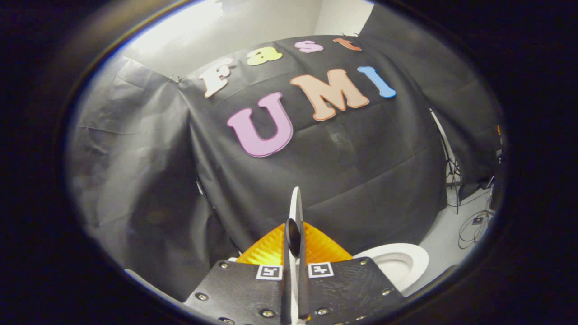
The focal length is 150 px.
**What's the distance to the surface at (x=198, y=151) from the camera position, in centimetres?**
65.6 centimetres.

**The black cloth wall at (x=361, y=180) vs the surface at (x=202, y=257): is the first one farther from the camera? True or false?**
True.

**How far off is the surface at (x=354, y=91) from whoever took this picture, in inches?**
26.1 inches.

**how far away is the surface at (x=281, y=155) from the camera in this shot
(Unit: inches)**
27.0 inches.

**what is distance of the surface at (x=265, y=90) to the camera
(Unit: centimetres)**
69.3 centimetres.

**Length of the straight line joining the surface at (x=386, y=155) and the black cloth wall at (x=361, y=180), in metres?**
0.202 metres.

